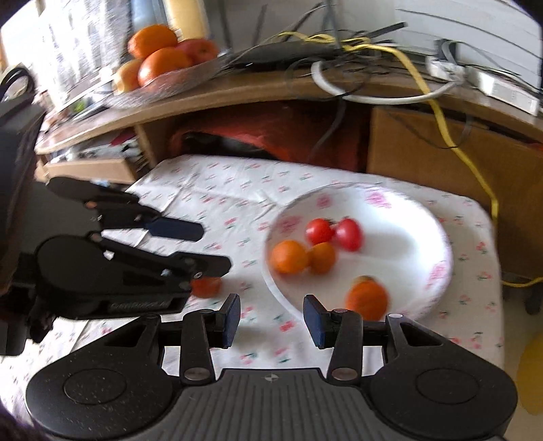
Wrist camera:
[request] What is the distance between the camera and the spot at (170, 196), in cm?
[reply] 37.5 centimetres
[request] depth from camera for the spot at (444, 254)
Report lengths in cm.
[reply] 19.8 centimetres
[request] Can you see whether the spot at (265, 73) or the spot at (170, 352) is farther from the camera?
[reply] the spot at (265, 73)
[request] Let me check the distance from the spot at (146, 247) to the spot at (352, 350). Report lengths in cm.
[reply] 31.0 centimetres
[request] What's the depth of the spot at (146, 247) in this frame, in cm?
[reply] 30.8 centimetres
